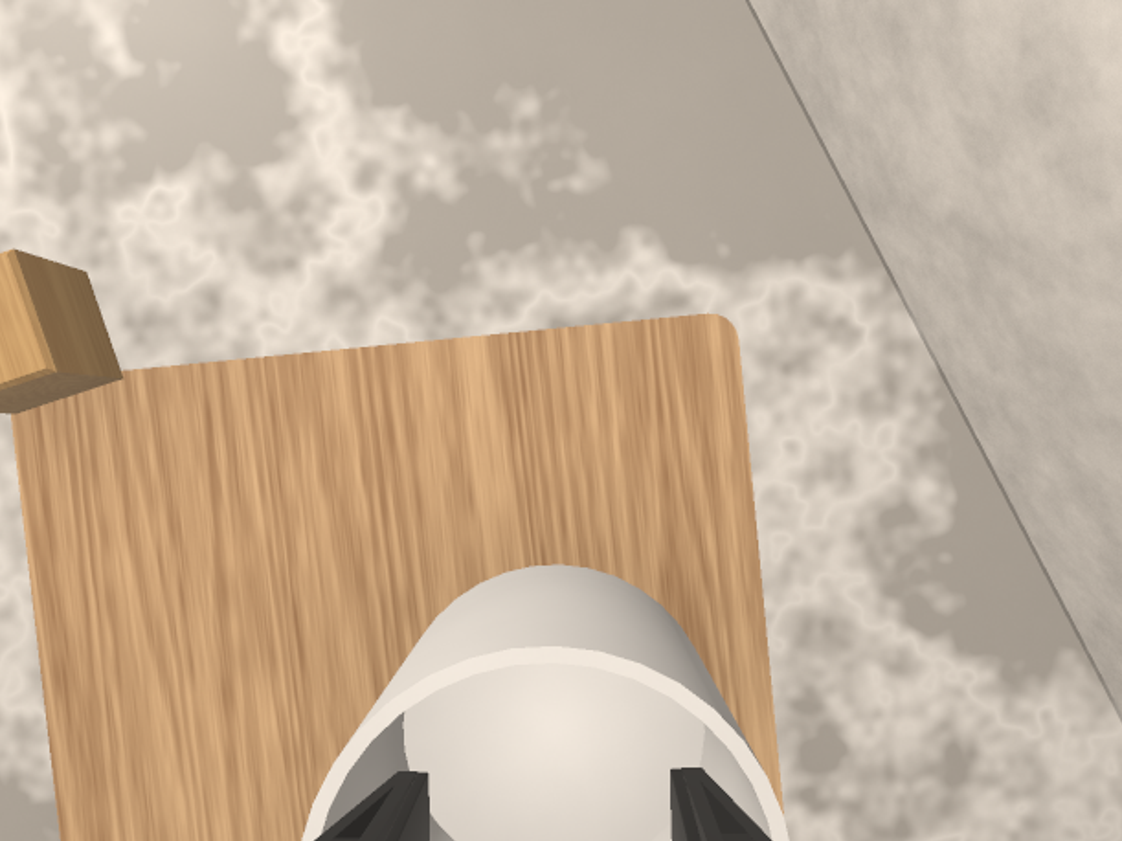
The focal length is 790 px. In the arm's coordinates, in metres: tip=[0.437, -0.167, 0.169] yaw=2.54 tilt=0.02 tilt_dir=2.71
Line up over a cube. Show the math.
Cube: pixel (6, 335)
Spot straight below the gripper: (557, 651)
Offset right in the image ~ -0.128 m
Offset up in the image ~ 0.086 m
Image right, in the arm's axes = (cos(yaw), sin(yaw)) = (cos(2.54), sin(2.54)) = (-0.824, 0.566)
Image up, in the arm's axes = (-sin(yaw), cos(yaw)) = (-0.566, -0.824)
Move = offset right * image right + offset up * image up = -0.128 * (-0.824, 0.566) + 0.086 * (-0.566, -0.824) = (0.057, -0.143) m
Goal = tip + move = (0.437, -0.167) + (0.057, -0.143) = (0.494, -0.310) m
Length of the move = sqrt(0.057**2 + (-0.143)**2) = 0.154 m
Lined up to begin with (within 0.02 m)? 0.154 >= 0.02, so no
